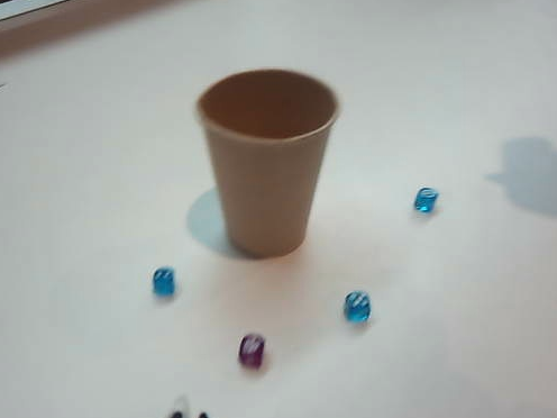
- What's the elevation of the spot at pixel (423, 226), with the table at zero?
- 0 mm
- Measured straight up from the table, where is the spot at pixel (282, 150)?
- 88 mm
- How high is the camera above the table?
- 236 mm
